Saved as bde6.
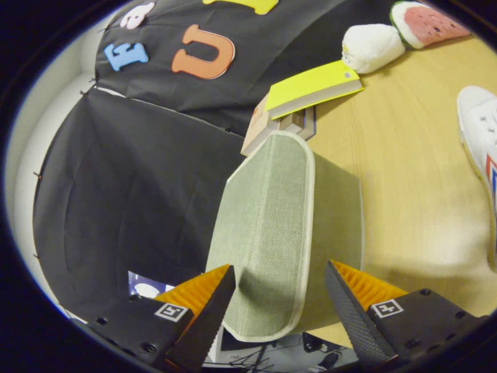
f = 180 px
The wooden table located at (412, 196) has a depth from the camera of 15.7 cm.
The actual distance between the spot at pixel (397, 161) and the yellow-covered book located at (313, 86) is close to 31.3 cm.
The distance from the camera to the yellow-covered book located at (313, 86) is 37.7 cm.
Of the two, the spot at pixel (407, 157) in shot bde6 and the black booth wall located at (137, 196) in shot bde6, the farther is the black booth wall located at (137, 196) in shot bde6.
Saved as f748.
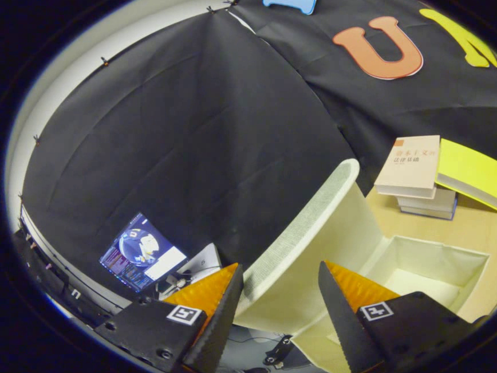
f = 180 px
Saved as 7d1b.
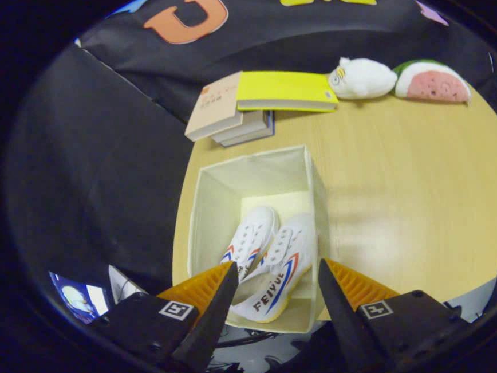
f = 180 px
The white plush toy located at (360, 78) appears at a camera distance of 25.0 cm.
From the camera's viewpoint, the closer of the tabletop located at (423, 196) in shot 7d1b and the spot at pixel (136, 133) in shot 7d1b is the tabletop located at (423, 196) in shot 7d1b.
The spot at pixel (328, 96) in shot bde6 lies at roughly 36.4 cm from the camera.
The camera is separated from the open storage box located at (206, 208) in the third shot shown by 25.4 cm.
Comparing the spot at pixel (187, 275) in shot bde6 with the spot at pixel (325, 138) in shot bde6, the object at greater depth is the spot at pixel (187, 275) in shot bde6.
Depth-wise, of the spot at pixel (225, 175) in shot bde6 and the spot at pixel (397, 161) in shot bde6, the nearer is the spot at pixel (397, 161) in shot bde6.
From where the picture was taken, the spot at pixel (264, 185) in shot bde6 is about 17.4 cm away.
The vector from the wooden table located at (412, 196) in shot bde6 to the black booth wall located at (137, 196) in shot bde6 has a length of 104.6 cm.
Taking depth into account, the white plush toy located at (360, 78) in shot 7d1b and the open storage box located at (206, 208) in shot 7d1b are 39.1 cm apart.
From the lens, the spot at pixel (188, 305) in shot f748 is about 7.8 cm away.
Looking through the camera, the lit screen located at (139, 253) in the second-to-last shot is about 60.0 cm away.
